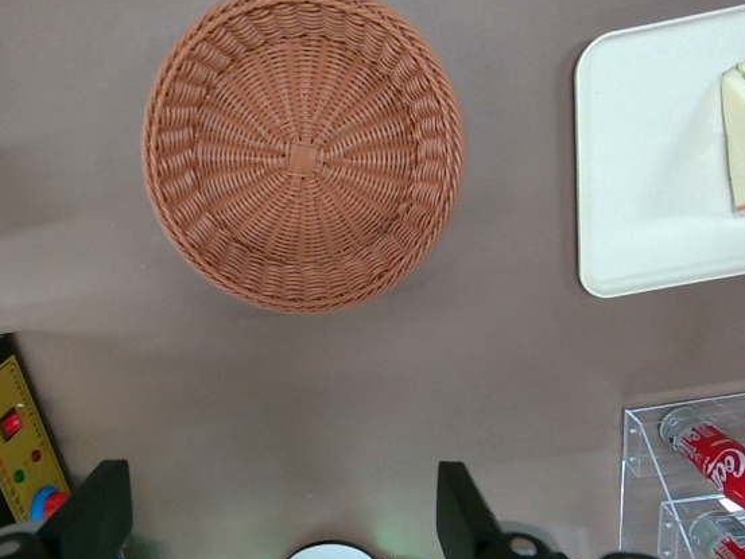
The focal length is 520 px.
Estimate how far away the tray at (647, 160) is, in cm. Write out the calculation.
Real size ≈ 26.5 cm
Edge pixels: (664, 22), (664, 287)
Size in the image = 287 - 22 = 265 px
Distance from the camera = focal length · real size / size in the image = 520 · 26.5 / 265 = 52.0 cm
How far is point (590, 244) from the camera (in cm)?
55.7
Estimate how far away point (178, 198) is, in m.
0.502
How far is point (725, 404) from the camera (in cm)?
62.7
